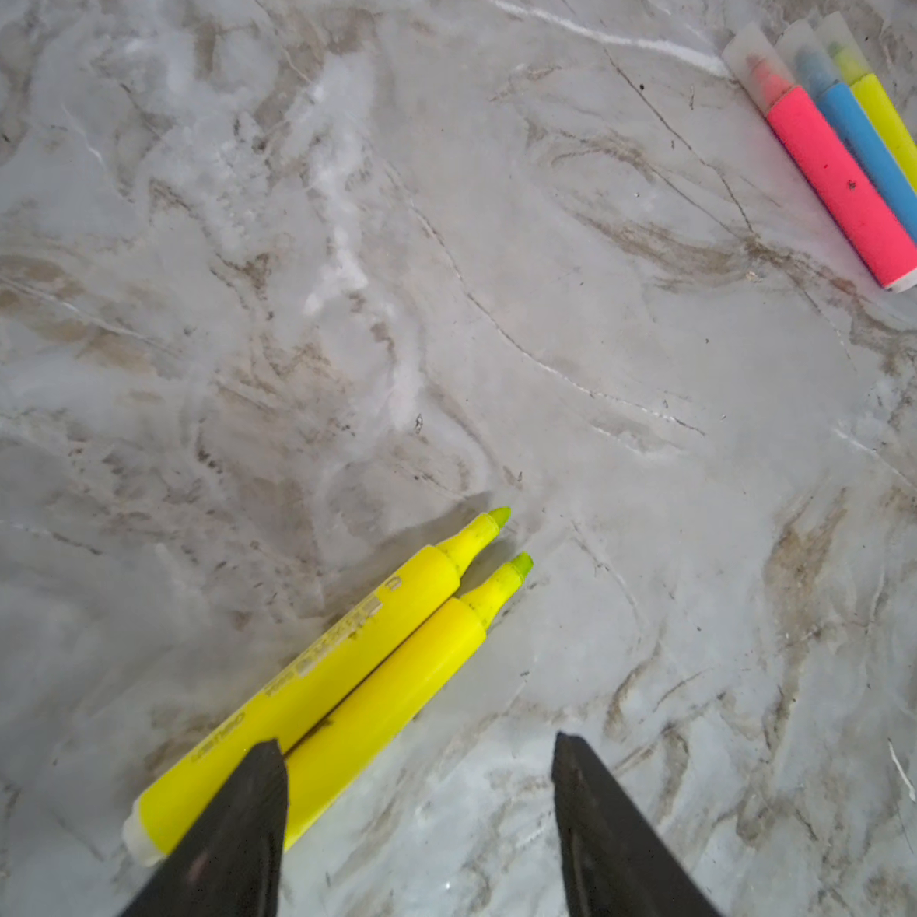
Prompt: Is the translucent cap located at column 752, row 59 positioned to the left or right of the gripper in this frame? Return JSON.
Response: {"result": "right"}

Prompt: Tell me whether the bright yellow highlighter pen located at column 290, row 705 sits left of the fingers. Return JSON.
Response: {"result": true}

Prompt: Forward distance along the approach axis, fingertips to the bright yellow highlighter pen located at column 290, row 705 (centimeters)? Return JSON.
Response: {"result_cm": 3.3}

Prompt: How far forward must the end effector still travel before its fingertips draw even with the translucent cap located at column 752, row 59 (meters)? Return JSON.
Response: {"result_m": 0.237}

